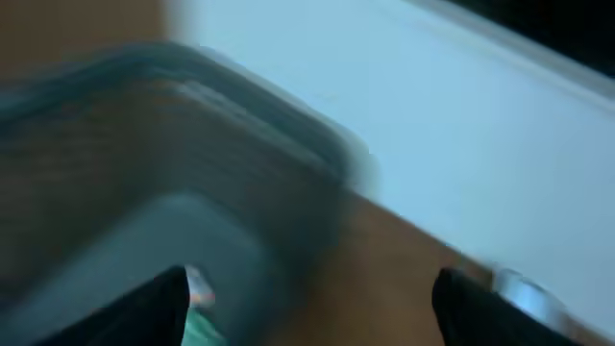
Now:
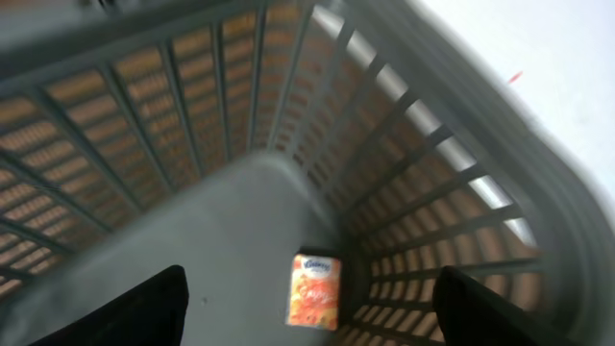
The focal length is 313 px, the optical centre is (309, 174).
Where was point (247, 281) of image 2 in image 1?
hidden
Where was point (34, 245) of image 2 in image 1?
out of view
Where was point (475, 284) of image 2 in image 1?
on the gripper
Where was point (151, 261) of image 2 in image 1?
[74, 300]
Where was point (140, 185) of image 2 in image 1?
[53, 227]
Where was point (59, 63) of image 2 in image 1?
out of view
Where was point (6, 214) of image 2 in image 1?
out of view
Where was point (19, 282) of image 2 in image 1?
out of view
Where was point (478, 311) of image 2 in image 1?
on the gripper
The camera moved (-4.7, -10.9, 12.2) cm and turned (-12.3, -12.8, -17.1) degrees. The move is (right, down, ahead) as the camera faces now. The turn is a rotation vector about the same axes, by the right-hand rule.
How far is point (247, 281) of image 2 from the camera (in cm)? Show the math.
Same point in image 1: hidden, so can't triangulate
Depth ≈ 35.5 cm
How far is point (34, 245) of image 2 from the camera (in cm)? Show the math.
Same point in image 1: out of view, so can't triangulate
Depth ≈ 25.0 cm
